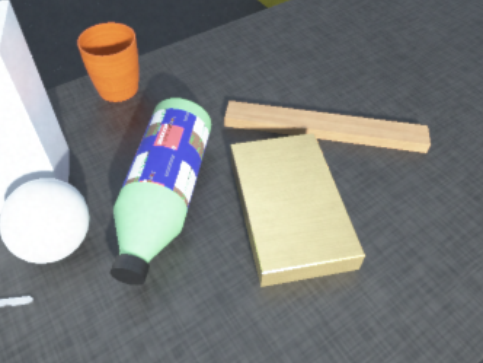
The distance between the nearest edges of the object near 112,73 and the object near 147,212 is 7.1 cm.
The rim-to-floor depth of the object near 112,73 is 6.7 cm.
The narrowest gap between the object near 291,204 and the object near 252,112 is 1.8 cm.
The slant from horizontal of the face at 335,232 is 0 deg.
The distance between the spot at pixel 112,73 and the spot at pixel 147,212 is 20.5 cm.
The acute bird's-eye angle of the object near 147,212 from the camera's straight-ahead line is 8 deg.
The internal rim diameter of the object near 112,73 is 6.3 cm.
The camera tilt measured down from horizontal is 53 deg.
